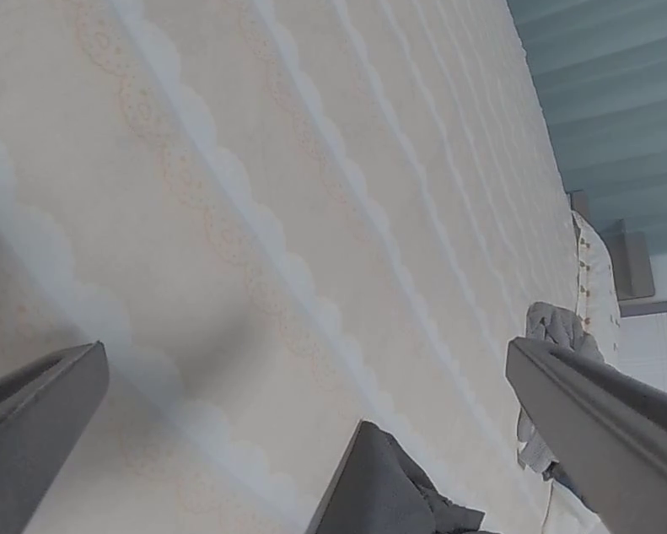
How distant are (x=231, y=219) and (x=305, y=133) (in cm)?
6.9

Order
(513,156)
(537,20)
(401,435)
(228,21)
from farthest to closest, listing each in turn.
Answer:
(537,20) → (513,156) → (401,435) → (228,21)

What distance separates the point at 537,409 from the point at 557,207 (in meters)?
1.115

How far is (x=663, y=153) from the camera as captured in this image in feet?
4.390

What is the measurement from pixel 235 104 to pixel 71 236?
9.2 cm

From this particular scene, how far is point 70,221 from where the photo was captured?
0.120 m

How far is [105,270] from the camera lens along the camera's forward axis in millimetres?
131

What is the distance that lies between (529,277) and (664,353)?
1.078m

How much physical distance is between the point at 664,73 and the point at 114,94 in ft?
5.377

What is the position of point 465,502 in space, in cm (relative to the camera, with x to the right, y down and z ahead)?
(11.5, 21.4, 38.1)

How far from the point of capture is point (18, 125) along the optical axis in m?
0.104

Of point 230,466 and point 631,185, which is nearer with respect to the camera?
point 230,466

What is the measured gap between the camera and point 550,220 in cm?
90.3

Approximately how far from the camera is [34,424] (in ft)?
0.235

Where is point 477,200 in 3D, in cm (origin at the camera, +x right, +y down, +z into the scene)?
(15.3, -6.6, 45.3)

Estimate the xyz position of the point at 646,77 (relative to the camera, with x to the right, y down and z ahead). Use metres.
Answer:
(1.054, -0.557, 1.180)

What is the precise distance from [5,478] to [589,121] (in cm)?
170.0

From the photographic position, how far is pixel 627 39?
112.0 cm

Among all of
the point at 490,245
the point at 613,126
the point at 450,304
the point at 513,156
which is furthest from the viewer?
the point at 613,126

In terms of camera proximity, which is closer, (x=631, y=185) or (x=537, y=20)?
(x=537, y=20)

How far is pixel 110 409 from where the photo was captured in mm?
132

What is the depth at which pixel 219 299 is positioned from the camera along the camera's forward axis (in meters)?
0.169

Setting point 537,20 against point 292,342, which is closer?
point 292,342
